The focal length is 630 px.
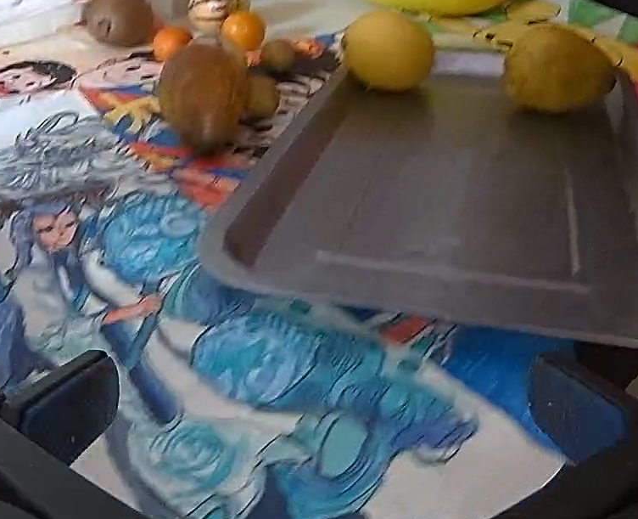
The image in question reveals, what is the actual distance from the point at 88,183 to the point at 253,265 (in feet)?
0.38

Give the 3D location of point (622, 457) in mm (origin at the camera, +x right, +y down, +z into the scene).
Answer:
(38, 26, 71)

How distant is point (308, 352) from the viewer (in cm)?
21.7

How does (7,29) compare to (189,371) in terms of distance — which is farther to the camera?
(7,29)

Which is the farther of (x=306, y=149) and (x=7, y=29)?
(x=7, y=29)

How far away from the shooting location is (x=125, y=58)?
48.5 cm

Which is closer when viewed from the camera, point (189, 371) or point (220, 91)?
point (189, 371)

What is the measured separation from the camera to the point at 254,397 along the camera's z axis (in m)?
0.20

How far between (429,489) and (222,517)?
0.189 ft

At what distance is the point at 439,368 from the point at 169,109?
0.699 feet

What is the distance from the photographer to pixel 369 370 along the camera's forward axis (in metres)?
0.21

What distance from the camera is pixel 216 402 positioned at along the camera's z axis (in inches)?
7.92

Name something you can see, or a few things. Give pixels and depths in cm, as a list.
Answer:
- metal tray (452, 196): 30.5 cm

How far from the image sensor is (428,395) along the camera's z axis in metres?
0.20

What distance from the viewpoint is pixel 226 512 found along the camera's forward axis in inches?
6.58

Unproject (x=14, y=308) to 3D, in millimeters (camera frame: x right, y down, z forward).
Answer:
(-122, 22, 236)

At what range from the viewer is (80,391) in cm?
10.9

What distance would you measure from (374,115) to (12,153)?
8.67 inches
